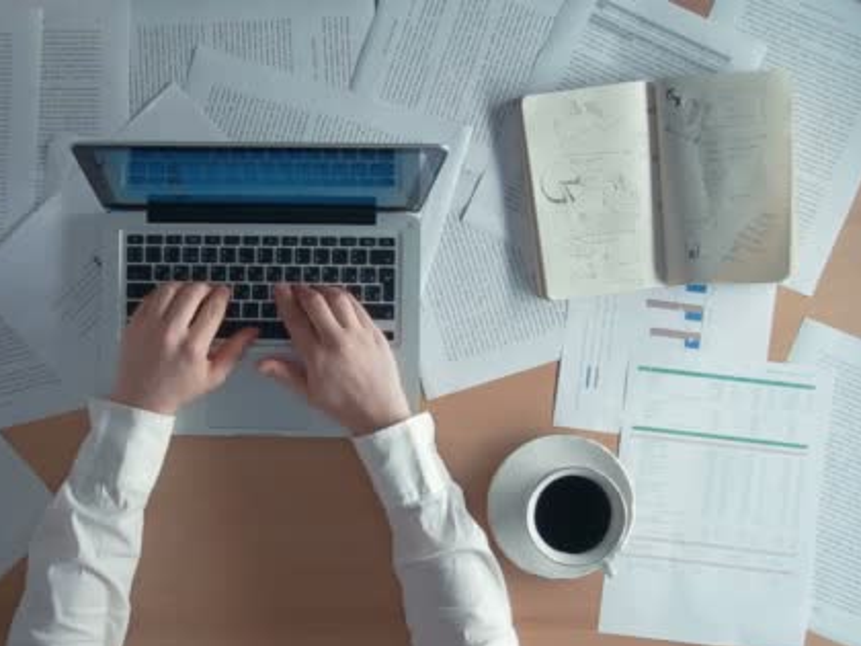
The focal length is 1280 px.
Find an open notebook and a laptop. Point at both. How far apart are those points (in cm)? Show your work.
Open notebook: at (661, 183), depth: about 135.2 cm
Laptop: at (263, 249), depth: about 128.1 cm
Offset across the image: about 43.0 cm
Depth offset = 135.2 - 128.1 = 7.1 cm
Total distance = sqrt(offset across the image^2 + depth offset^2) = sqrt(43.0^2 + 7.1^2) = 43.6 cm
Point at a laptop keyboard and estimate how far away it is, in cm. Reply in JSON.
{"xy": [267, 271], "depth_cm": 128.3}
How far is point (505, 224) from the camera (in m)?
1.358
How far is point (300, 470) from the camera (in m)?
1.334
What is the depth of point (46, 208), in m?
1.364
